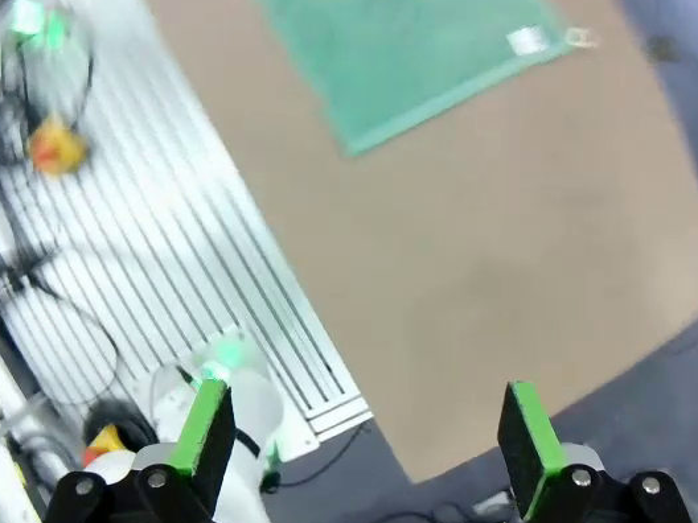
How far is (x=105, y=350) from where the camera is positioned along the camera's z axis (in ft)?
2.39

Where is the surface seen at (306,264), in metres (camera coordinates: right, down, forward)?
(-0.052, 0.004, 0.577)

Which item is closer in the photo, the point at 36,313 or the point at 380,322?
the point at 380,322

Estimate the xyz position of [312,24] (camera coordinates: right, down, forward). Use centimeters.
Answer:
(-4.5, -28.9, 53.5)

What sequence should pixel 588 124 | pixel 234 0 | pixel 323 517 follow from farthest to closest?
pixel 323 517 > pixel 588 124 > pixel 234 0

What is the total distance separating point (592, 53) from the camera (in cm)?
55.2

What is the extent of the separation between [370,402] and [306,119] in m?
0.37

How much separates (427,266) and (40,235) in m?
0.63

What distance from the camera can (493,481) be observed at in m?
1.64

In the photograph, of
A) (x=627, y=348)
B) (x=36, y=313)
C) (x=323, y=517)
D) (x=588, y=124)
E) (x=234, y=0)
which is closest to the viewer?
(x=234, y=0)

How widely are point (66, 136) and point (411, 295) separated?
21.74 inches

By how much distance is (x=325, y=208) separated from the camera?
56.8 cm

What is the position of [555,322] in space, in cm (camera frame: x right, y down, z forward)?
(28.0, 8.3, 60.4)

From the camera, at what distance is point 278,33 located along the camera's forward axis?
1.753ft

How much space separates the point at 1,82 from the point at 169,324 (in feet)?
1.70

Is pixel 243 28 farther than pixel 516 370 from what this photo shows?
No

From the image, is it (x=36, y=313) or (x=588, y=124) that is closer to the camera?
(x=588, y=124)

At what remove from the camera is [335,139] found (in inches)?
21.92

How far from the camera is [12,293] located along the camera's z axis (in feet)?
2.25

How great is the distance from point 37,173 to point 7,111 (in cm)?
13.5

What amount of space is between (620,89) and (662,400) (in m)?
1.62

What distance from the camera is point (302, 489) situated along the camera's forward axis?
161.5 cm

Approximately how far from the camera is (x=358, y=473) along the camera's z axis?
1611mm
